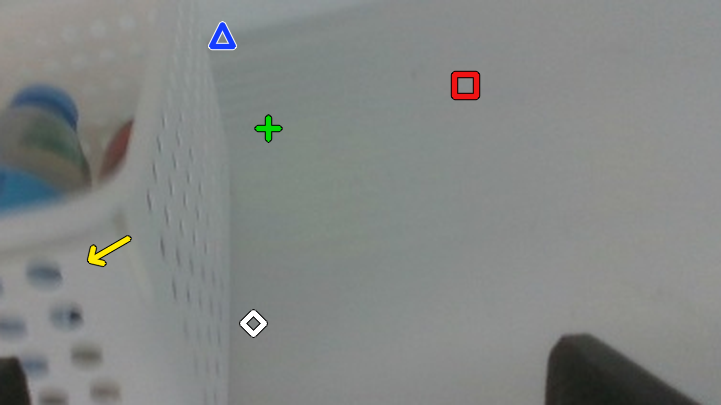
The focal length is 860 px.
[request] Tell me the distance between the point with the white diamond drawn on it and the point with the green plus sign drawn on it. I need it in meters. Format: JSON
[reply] {"estimate_m": 0.171}
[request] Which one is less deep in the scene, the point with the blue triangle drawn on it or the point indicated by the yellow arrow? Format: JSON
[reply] {"estimate": "point indicated by the yellow arrow"}
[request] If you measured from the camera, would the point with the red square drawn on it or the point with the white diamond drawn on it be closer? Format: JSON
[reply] {"estimate": "point with the white diamond drawn on it"}
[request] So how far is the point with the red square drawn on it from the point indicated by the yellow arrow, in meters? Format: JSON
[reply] {"estimate_m": 0.344}
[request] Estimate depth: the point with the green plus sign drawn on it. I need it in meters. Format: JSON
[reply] {"estimate_m": 0.507}
